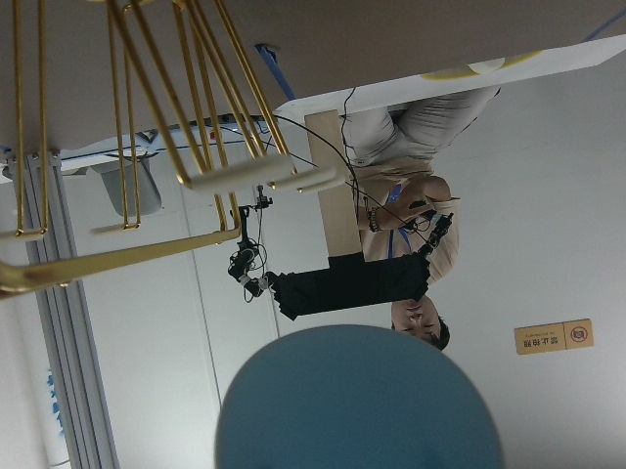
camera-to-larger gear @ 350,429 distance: Larger gear not visible.
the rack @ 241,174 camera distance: 11.7 cm.
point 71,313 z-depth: 68.4 cm.
